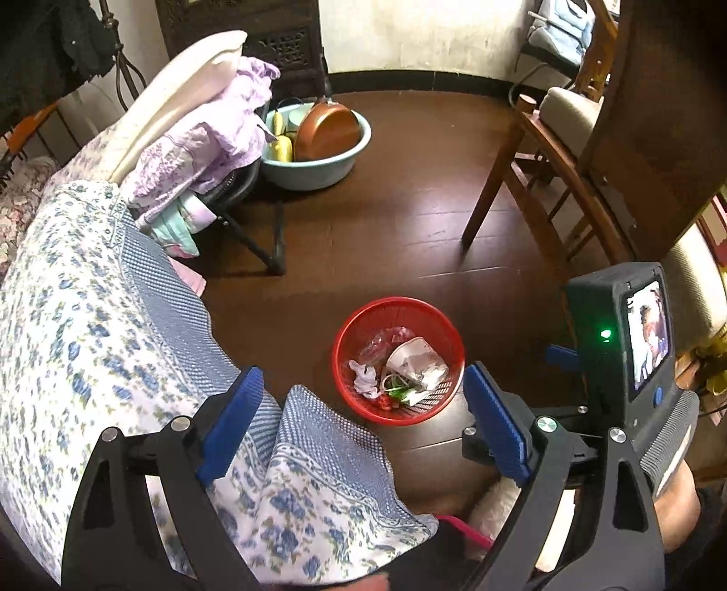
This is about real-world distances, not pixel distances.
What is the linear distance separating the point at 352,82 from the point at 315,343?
4.026 ft

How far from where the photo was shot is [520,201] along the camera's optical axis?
0.445 m

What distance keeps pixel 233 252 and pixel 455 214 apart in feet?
2.138

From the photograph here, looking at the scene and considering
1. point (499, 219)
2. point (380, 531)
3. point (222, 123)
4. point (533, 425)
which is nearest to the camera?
point (533, 425)

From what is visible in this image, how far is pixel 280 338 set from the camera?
0.621 m

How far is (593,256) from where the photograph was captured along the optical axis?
1.011ft

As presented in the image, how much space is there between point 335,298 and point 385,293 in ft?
0.400

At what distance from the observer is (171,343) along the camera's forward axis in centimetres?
25.7

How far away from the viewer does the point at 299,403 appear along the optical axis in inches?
13.12

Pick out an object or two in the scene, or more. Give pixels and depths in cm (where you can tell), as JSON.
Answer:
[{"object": "copper pan", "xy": [327, 136], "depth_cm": 68.5}, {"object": "red mesh basket", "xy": [359, 318]}, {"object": "blue floral cover", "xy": [90, 318]}, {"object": "wooden chair", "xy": [545, 159]}, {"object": "crushed paper cup", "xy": [415, 356], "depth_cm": 46.7}]

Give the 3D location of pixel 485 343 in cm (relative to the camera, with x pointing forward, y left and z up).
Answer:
(61.4, -29.0, -12.5)

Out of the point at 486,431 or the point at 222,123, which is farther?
the point at 222,123

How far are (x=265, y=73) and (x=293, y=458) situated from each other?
0.946m

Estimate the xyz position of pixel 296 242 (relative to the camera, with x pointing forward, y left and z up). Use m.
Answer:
(0.735, 0.182, 0.132)

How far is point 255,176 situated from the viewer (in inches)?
18.99

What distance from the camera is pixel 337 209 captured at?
0.783m

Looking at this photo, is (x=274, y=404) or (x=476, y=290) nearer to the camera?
(x=274, y=404)

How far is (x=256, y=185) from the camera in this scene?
0.835 metres
